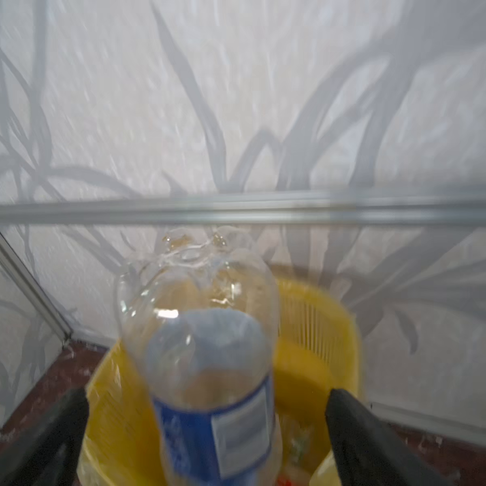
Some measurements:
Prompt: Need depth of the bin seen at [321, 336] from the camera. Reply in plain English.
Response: Relative to the camera, the bin seen at [321, 336] sits at a depth of 0.33 m.

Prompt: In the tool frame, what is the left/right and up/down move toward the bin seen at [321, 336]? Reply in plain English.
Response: To center the bin seen at [321, 336] on the tool axis, the gripper moves 0.15 m to the right and 0.15 m down.

